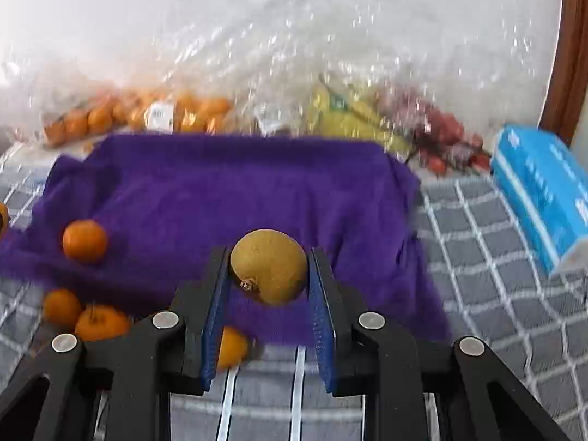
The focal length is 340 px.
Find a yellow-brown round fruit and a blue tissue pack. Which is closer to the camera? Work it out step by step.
Yellow-brown round fruit: at (269, 266), depth ~ 10.7 cm
Blue tissue pack: at (535, 180), depth ~ 24.1 cm
Depths: 10.7 < 24.1
Closer to the camera: yellow-brown round fruit
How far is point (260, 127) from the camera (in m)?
0.40
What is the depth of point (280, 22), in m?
0.42
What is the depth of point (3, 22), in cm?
46.9
